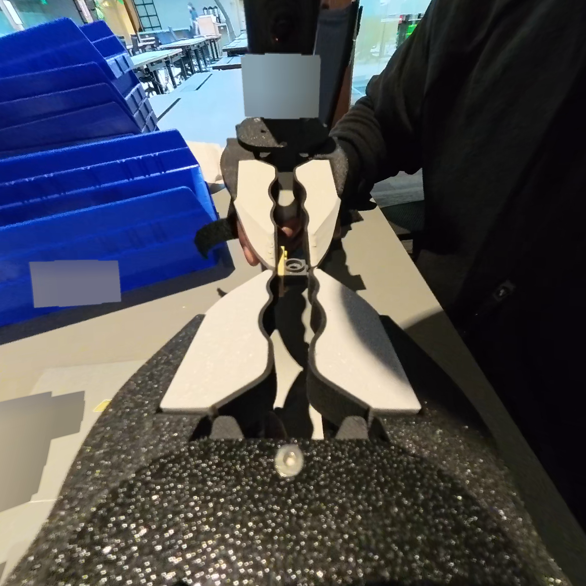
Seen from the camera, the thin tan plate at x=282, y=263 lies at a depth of 142 mm.
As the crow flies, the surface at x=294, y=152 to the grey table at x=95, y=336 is 253 mm.
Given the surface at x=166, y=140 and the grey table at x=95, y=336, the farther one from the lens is the surface at x=166, y=140.
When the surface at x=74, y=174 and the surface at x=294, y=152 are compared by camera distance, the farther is the surface at x=74, y=174.
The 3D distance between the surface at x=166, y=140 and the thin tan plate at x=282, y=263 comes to 342 mm.
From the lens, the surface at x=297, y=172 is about 176 mm away.
